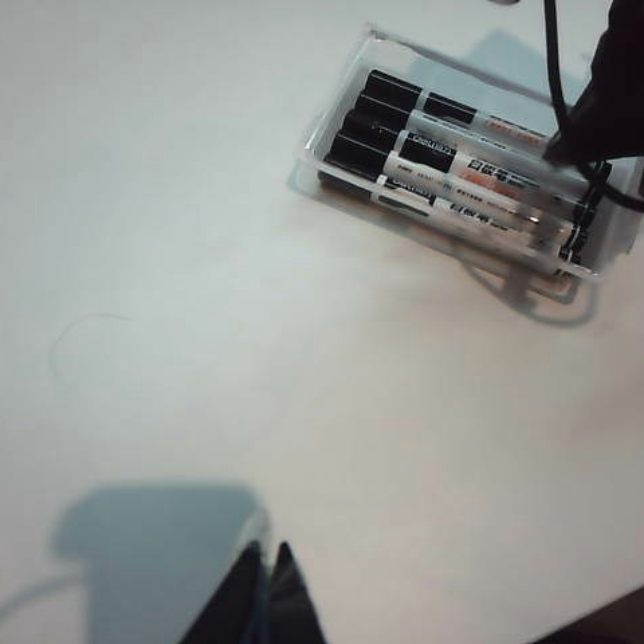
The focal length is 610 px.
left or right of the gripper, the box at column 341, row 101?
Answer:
Right.
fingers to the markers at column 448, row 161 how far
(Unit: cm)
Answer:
27 centimeters.
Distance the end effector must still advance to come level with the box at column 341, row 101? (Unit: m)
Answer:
0.29 meters.
